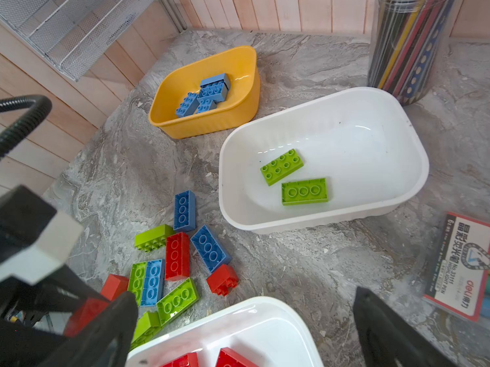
Prompt: If the robot kept only the left half of the image, would the blue brick located at (155, 269) still be visible?
Response: yes

Prompt: If the blue brick located at (155, 269) is the target, is a leftward correction in the camera view the wrong move?
Response: no

Prompt: Cropping in from just one edge, from which edge, bottom or top, would the red lego located at (222, 280) survive longer than the blue lego located at (185, 199)?
Response: top

